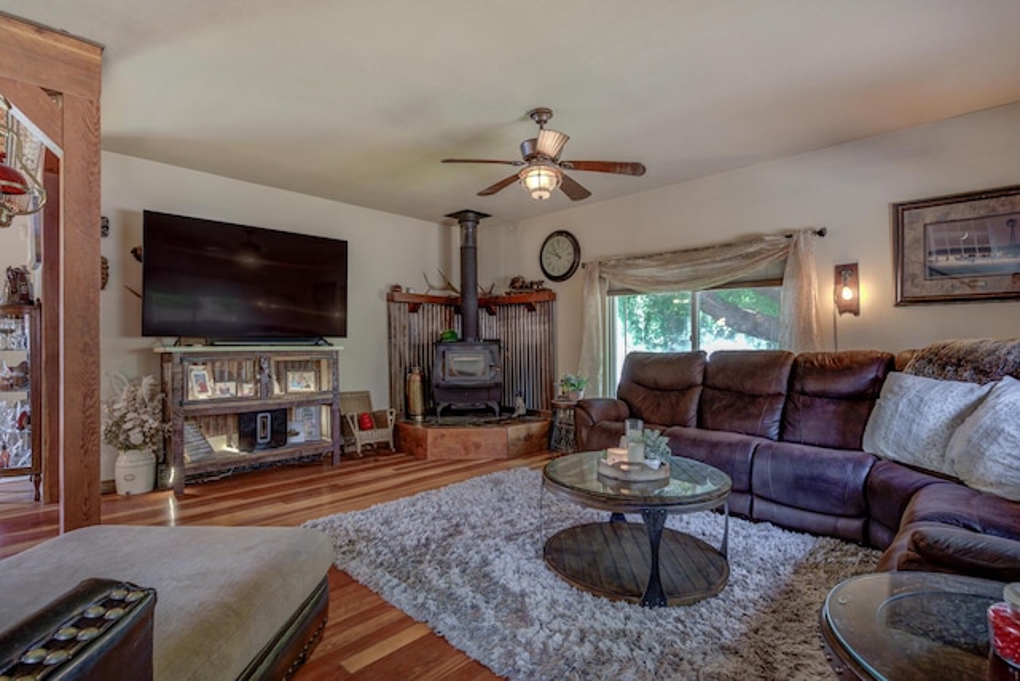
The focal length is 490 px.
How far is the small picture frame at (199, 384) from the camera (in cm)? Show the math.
Edge pixels: (200, 364), (200, 399)
True size ≈ 27.6 cm
Size in the image = 399 − 364 = 35 px
Distance = focal length × true size ÷ size in the image = 490 × 27.6 ÷ 35 = 386.4 cm
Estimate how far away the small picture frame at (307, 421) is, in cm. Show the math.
Edge pixels: (306, 406), (306, 441)
True size ≈ 33.1 cm
Size in the image = 441 − 406 = 35 px
Distance = focal length × true size ÷ size in the image = 490 × 33.1 ÷ 35 = 463.4 cm
